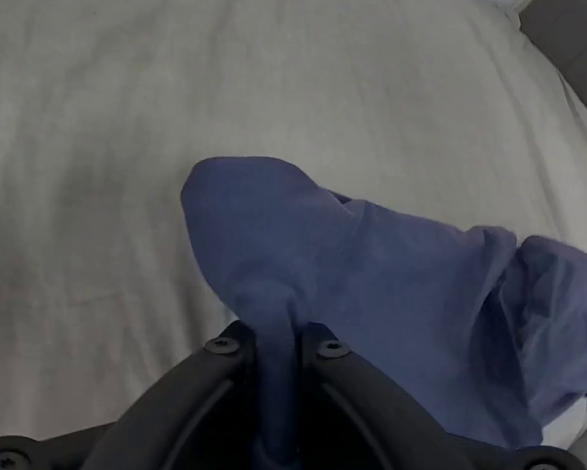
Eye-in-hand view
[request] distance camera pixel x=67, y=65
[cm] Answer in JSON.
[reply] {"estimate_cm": 14.9}
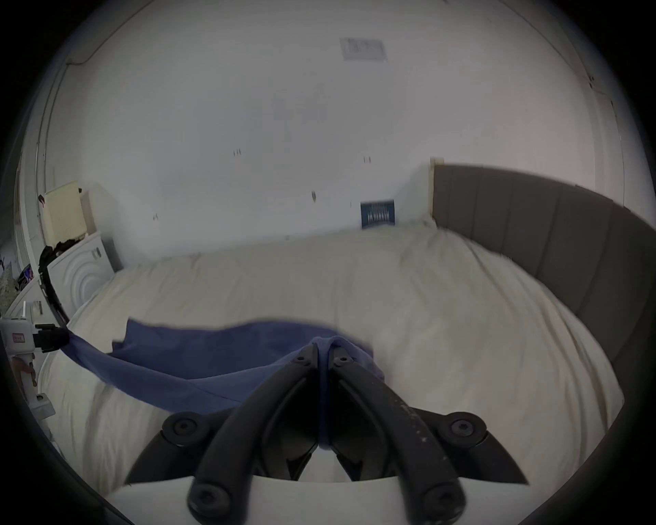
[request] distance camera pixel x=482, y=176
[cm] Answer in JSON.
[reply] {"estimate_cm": 46.5}
